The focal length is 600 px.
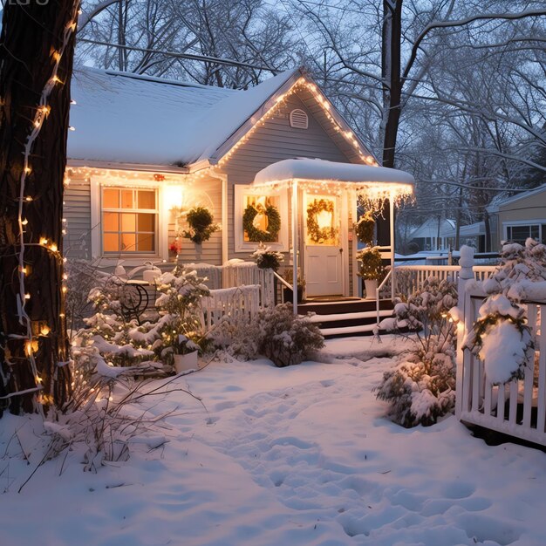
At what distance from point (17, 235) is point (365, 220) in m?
9.89

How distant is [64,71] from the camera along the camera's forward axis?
14.5ft

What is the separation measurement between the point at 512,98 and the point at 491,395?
19579 millimetres

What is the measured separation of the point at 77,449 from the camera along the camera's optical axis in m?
4.08

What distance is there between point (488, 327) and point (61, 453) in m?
3.13

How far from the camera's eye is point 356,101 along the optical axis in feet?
80.3

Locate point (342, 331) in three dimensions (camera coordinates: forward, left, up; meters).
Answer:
(10.86, -1.25, -1.06)

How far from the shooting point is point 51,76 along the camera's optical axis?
4281 mm

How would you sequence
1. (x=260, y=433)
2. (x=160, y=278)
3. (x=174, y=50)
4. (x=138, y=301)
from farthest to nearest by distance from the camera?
1. (x=174, y=50)
2. (x=138, y=301)
3. (x=160, y=278)
4. (x=260, y=433)

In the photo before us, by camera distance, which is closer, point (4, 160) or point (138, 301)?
point (4, 160)

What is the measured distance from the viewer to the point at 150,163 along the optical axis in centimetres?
1163

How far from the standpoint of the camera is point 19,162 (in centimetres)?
418

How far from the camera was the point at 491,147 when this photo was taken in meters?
29.9

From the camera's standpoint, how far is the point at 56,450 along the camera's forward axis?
155 inches

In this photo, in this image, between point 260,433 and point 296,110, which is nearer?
point 260,433

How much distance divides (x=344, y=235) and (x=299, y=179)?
10.4ft

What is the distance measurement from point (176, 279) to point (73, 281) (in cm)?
134

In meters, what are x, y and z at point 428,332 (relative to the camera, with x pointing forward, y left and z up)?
(6.46, -1.67, -0.64)

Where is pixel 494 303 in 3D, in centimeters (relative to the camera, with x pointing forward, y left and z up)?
(440, -162, -23)

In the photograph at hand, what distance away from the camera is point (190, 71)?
26.3m

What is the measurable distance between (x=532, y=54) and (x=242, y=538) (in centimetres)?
2137

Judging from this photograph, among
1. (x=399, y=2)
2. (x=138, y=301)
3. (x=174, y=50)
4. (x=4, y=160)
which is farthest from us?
(x=174, y=50)

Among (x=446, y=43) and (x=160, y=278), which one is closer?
(x=160, y=278)
